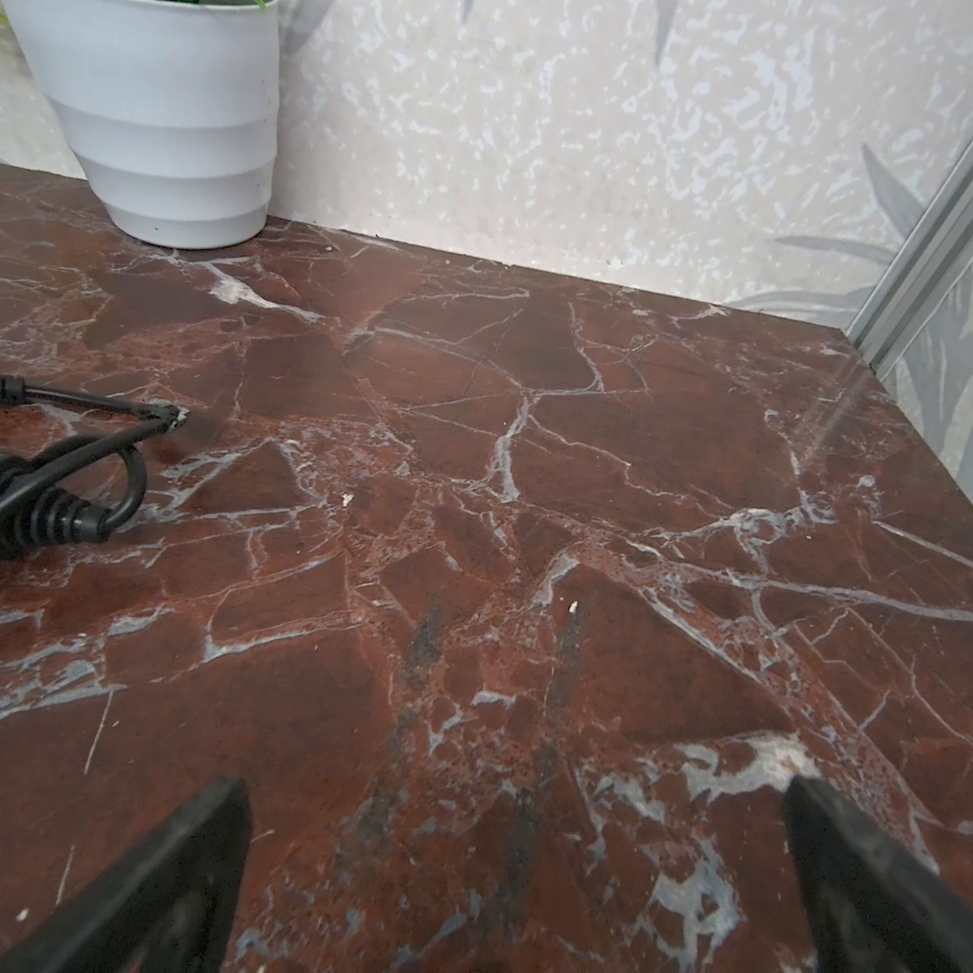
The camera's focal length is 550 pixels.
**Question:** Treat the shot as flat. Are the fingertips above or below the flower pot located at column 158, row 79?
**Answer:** Below.

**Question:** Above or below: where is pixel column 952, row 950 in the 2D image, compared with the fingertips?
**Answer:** Below.

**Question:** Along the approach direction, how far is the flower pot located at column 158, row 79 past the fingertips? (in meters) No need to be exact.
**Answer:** 0.25 m.

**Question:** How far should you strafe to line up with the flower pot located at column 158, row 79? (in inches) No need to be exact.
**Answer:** 7 in left.

